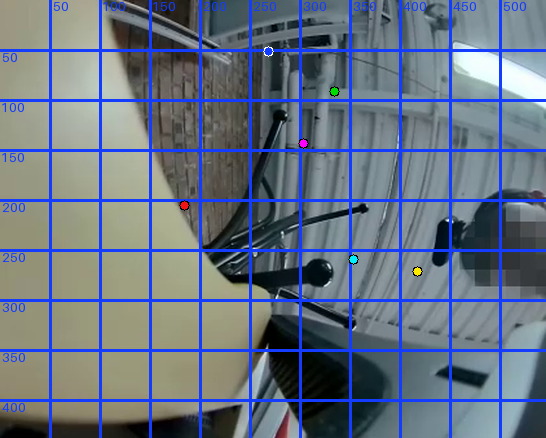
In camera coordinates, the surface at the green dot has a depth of 1.23 m.
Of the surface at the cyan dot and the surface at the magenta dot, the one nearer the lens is the surface at the magenta dot.
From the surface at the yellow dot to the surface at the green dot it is 1.66 m.
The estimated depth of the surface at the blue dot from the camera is 1.20 m.
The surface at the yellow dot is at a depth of 1.59 m.
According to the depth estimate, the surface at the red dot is 0.79 m from the camera.
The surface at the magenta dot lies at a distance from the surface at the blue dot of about 0.77 m.
